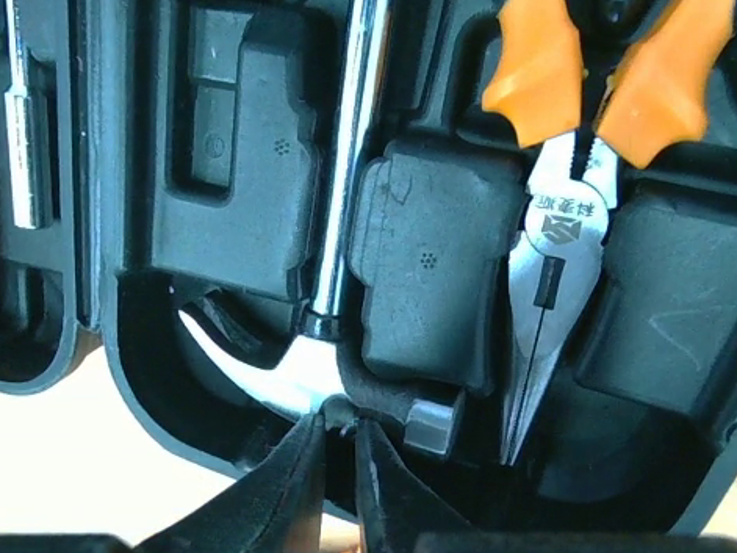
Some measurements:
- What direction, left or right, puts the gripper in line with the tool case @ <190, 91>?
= left
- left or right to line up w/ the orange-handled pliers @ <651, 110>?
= right
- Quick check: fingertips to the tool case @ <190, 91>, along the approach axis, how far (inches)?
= 1.3
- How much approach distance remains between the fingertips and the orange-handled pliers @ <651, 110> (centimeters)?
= 0.7
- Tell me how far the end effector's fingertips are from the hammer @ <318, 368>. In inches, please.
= 1.0
